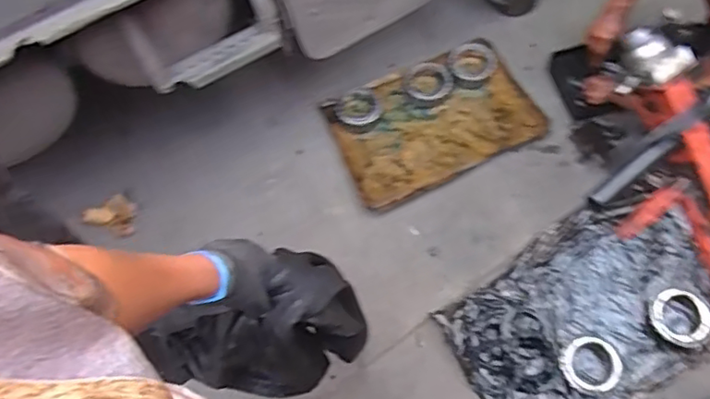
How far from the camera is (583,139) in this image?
5.335ft

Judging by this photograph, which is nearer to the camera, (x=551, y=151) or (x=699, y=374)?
(x=699, y=374)

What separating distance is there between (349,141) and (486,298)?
0.573 metres

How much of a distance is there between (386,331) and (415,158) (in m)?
0.482

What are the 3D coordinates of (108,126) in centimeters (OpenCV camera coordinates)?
(-69.9, -20.7, 170.1)

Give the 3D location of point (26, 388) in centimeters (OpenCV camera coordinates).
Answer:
(-11.2, 6.5, 20.7)

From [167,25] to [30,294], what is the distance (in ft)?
3.216

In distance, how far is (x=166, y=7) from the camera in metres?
1.077

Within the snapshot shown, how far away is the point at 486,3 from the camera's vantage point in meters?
1.744

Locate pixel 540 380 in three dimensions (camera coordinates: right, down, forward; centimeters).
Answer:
(43.1, 42.0, 134.0)

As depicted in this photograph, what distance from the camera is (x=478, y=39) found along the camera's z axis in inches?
68.28

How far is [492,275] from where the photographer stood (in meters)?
1.469

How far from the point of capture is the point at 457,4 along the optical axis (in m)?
1.706

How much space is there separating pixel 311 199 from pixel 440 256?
38.3cm

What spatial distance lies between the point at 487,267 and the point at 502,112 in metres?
0.459

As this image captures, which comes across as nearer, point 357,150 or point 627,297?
point 627,297

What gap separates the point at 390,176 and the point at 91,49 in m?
0.811

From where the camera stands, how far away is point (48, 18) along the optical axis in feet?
2.842

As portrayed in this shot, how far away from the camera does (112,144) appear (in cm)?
169.2

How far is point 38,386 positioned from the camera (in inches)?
8.31
